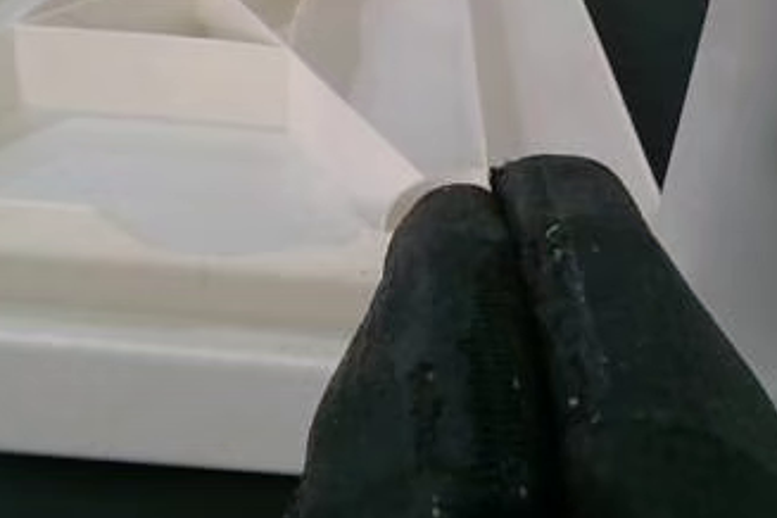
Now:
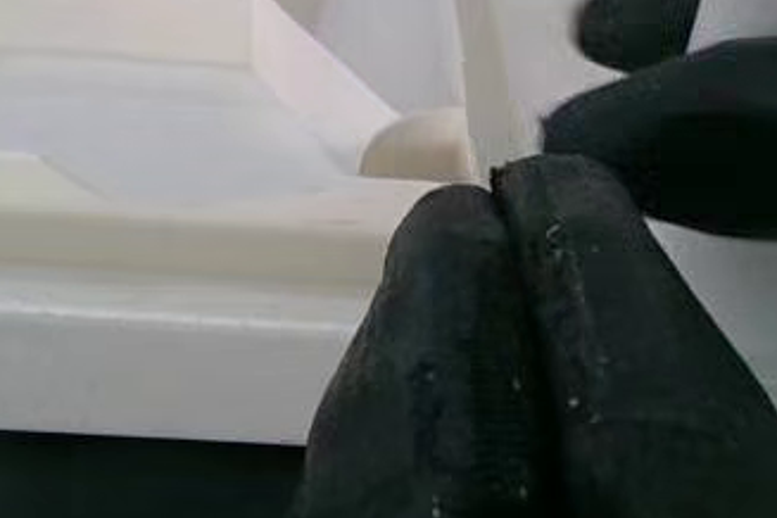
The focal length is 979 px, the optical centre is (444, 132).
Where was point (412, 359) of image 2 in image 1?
on the gripper
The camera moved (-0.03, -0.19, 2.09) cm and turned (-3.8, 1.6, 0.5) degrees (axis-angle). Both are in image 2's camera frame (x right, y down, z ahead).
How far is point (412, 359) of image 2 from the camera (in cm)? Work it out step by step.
Same point in image 1: it moves with the camera, so can't triangulate
Estimated depth ≈ 6.4 cm
